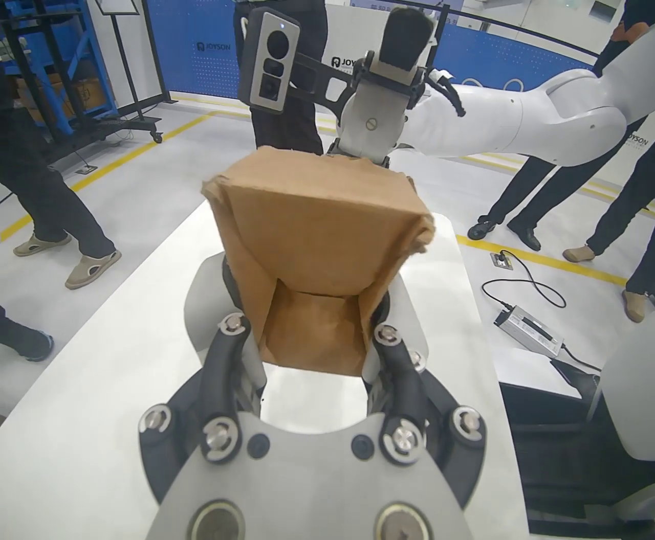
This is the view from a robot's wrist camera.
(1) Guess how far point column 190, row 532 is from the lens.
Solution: 1.7 inches.
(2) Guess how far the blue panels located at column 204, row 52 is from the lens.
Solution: 100.8 inches.
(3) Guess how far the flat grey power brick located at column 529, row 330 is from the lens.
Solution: 42.2 inches.
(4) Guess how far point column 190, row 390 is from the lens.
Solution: 2.9 inches.
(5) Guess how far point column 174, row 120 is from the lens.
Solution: 101.3 inches.
